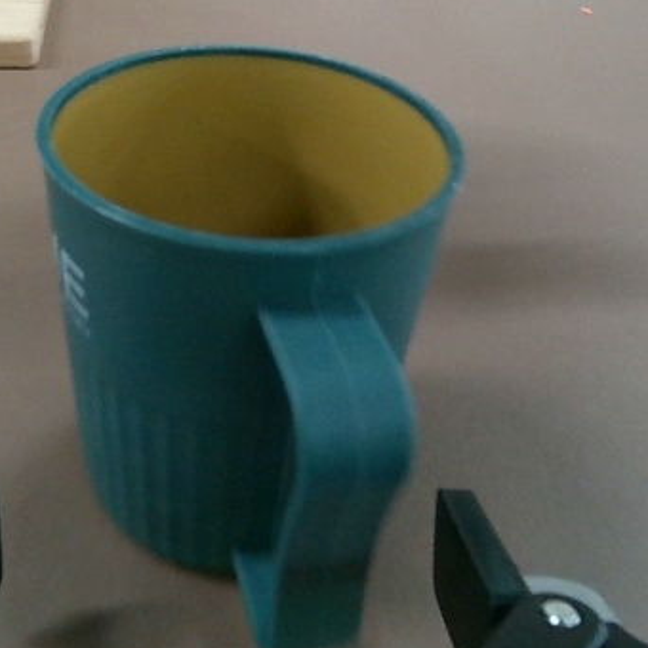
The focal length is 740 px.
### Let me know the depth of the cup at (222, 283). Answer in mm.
119 mm.

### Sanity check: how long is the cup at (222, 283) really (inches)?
4.7 in.

